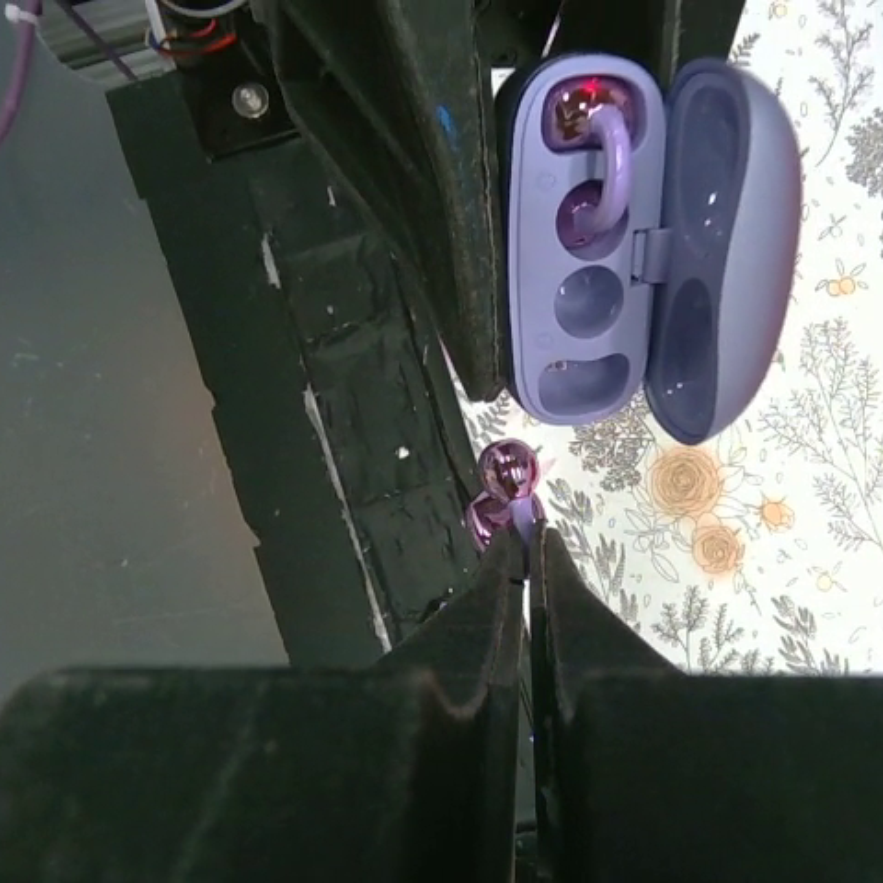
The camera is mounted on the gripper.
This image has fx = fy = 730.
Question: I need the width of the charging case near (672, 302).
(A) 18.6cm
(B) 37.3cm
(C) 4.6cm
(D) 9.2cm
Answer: (C)

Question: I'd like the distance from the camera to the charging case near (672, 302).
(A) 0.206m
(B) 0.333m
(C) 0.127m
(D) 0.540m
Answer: (C)

